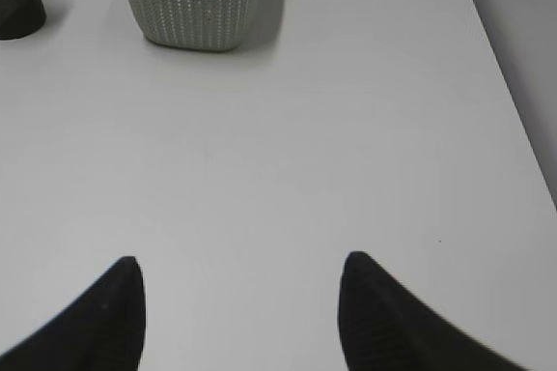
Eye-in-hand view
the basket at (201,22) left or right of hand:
Left
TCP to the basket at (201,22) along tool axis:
438 mm
